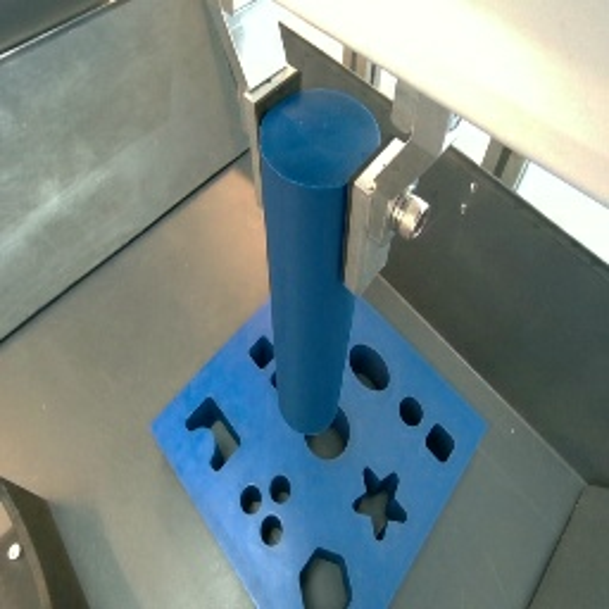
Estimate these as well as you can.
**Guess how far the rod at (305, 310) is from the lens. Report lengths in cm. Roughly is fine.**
15 centimetres.

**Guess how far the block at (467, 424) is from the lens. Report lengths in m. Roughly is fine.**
0.35 metres.

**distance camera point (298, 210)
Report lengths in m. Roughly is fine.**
0.12 metres.

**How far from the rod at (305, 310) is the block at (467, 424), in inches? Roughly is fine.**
11 inches.

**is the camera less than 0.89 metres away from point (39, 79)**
Yes.

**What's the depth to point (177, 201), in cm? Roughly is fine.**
54 centimetres.

